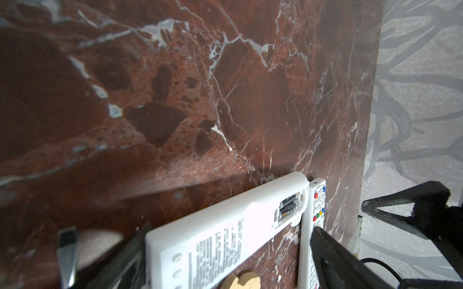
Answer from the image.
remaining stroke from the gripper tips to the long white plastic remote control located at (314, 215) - 10.3 centimeters
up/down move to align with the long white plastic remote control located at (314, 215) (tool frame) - down 10.3 centimeters
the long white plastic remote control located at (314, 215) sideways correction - right 12.2 centimeters
